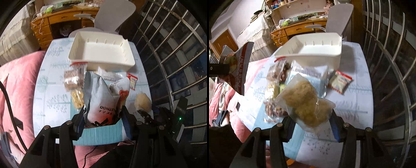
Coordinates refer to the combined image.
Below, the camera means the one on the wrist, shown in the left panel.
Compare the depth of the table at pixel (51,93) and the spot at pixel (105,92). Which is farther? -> the table at pixel (51,93)
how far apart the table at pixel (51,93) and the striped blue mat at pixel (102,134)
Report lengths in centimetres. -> 32.2 cm
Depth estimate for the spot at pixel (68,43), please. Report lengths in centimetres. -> 47.8 cm
